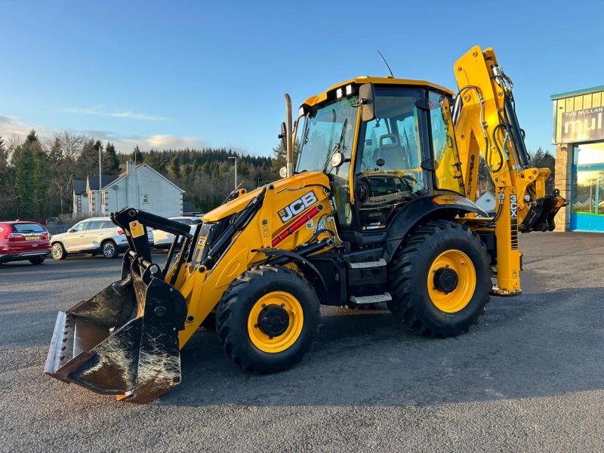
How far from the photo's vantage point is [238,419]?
3.42 m

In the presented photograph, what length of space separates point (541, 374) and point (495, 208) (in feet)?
8.37

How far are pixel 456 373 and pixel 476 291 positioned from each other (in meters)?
1.49

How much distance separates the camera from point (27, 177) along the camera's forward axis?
4669 centimetres

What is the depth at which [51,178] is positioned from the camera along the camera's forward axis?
60.0 meters

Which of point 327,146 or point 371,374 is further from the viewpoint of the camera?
point 327,146

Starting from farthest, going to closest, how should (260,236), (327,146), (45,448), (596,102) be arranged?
(596,102)
(327,146)
(260,236)
(45,448)

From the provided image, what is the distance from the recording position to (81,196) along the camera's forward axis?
5312 centimetres

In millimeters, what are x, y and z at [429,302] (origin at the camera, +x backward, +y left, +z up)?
(-5055, -1434, -855)

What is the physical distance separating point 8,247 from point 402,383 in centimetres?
1504

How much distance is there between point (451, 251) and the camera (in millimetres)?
5336

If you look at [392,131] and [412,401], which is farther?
[392,131]

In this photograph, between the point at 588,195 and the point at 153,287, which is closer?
the point at 153,287

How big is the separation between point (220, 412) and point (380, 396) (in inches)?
51.9

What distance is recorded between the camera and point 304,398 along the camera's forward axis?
3740 millimetres

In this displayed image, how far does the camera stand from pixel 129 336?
3.73m

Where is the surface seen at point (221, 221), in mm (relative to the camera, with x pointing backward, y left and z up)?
(-4641, 832, 51)

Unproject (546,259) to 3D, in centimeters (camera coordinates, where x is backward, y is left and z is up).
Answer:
(-1240, -675, -91)

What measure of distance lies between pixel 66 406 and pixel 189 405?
1026mm

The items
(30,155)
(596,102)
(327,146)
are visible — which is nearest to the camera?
(327,146)

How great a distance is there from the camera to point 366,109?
4.59m

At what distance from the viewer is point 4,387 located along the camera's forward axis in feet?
13.5

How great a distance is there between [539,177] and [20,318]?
773 cm
